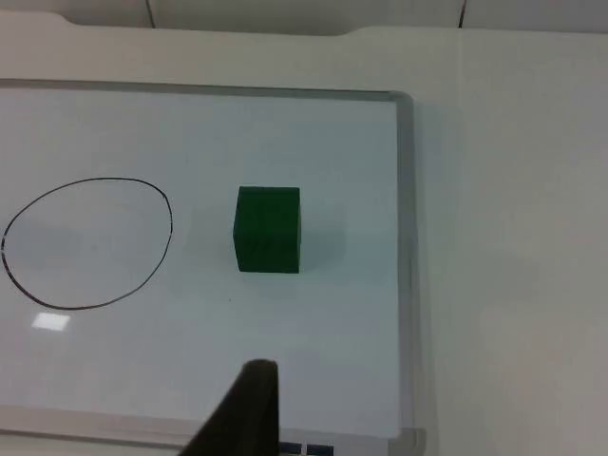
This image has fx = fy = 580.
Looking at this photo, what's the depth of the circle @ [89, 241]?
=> 49.8 cm or so.
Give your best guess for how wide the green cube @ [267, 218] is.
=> Maybe 4.9 cm.
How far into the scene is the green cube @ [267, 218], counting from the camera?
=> 43.6 cm.
